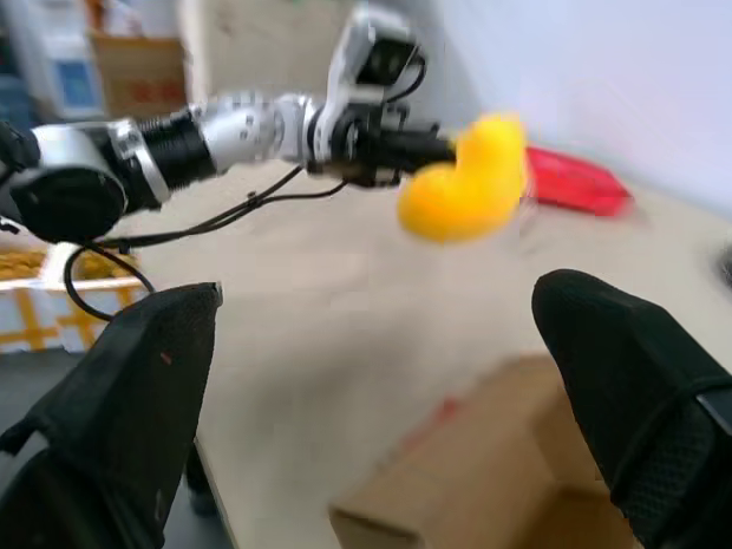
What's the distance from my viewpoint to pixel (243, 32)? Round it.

99 centimeters.

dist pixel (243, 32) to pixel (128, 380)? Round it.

109 centimeters.

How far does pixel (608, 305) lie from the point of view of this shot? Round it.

8 centimeters.

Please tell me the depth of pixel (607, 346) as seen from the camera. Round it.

7 centimeters.

